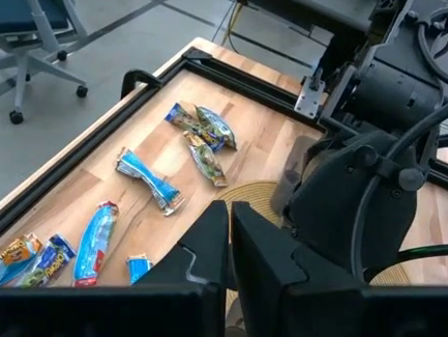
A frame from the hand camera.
Is the tool tip left of the wrapper near <93, 247>?
No
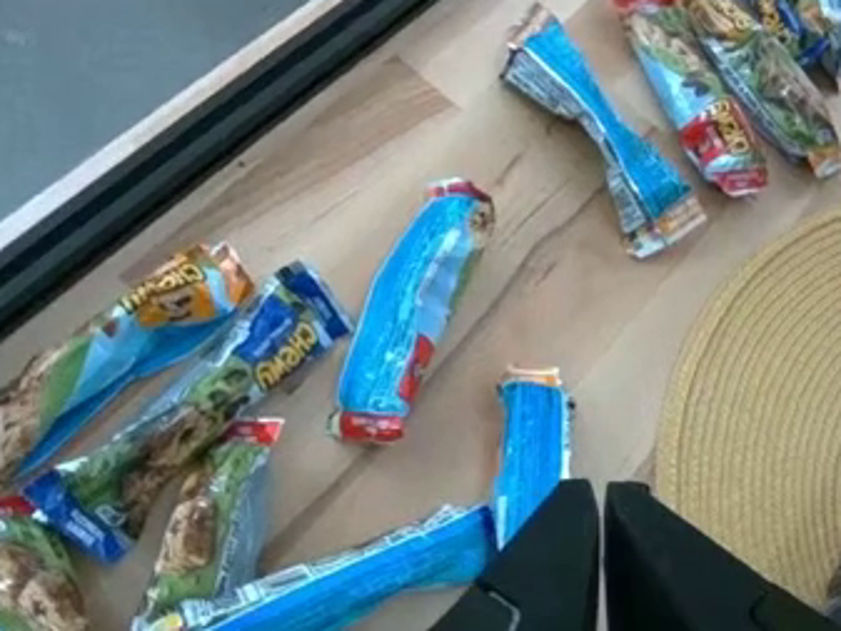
Is the tool tip left of the wrapper near <660, 215>?
Yes
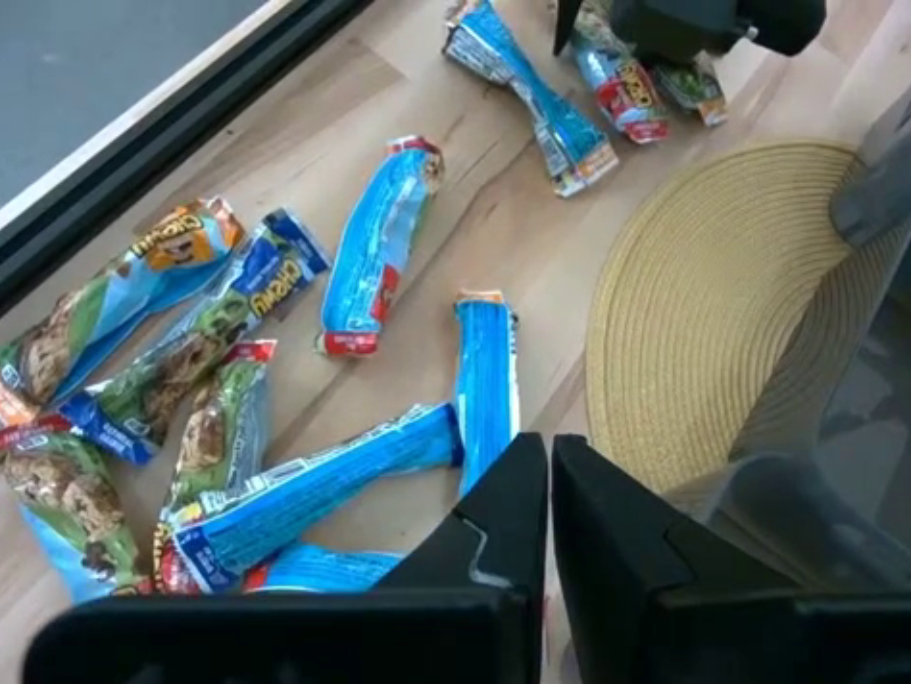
Is the tool tip left of the wrapper near <27, 373>?
No
